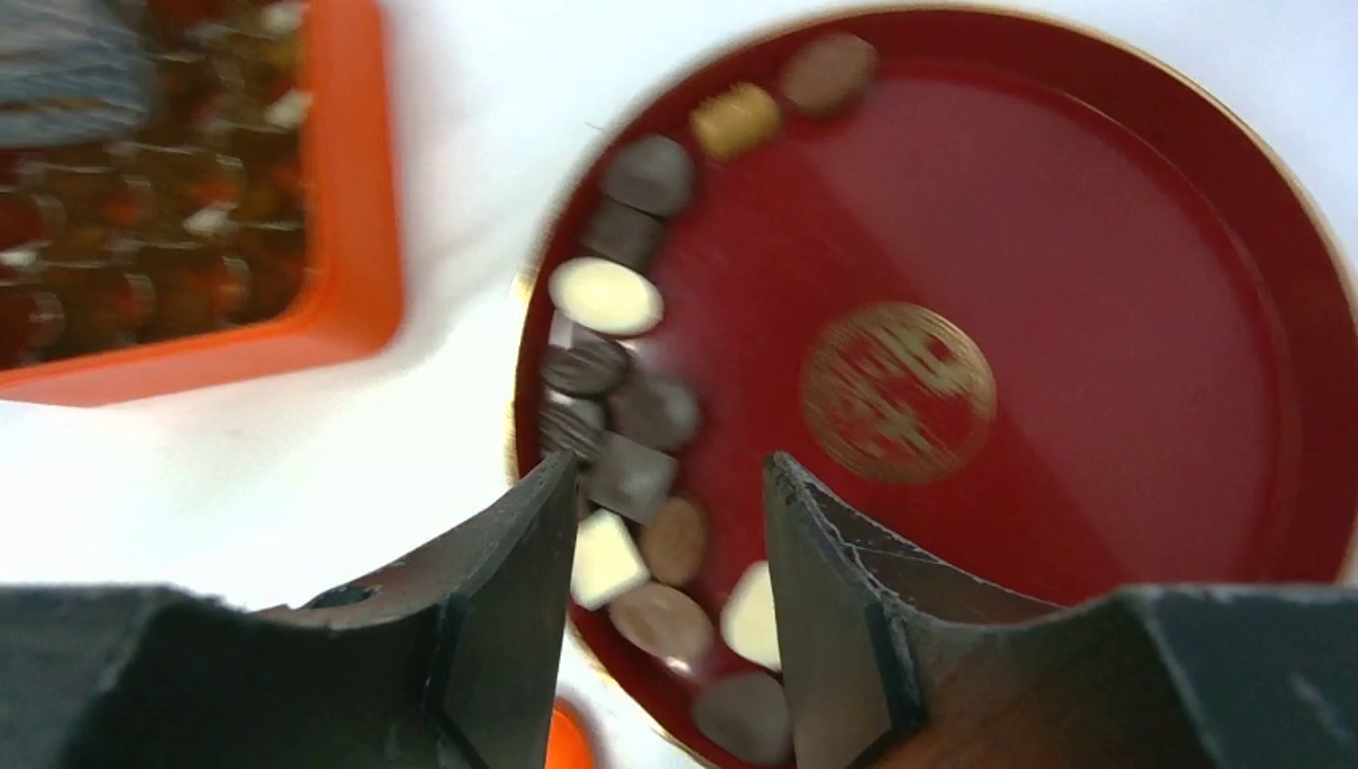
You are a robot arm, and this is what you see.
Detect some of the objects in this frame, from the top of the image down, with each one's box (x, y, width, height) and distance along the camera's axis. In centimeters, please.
orange box: [0, 0, 404, 405]; 26.5 cm
red round tray: [540, 8, 818, 758]; 26.6 cm
brown chocolate: [780, 32, 98, 87]; 27.3 cm
gold candy: [690, 82, 90, 80]; 28.0 cm
brown chocolate: [601, 135, 94, 83]; 27.5 cm
brown chocolate: [581, 199, 85, 73]; 27.7 cm
white chocolate: [549, 256, 114, 80]; 27.4 cm
brown chocolate: [541, 340, 90, 57]; 27.3 cm
brown chocolate: [609, 375, 92, 77]; 26.1 cm
brown chocolate: [540, 402, 62, 63]; 27.1 cm
brown chocolate: [589, 433, 88, 91]; 26.1 cm
brown chocolate: [639, 497, 69, 89]; 25.8 cm
brown chocolate: [609, 582, 105, 89]; 25.3 cm
brown chocolate: [692, 673, 101, 93]; 24.4 cm

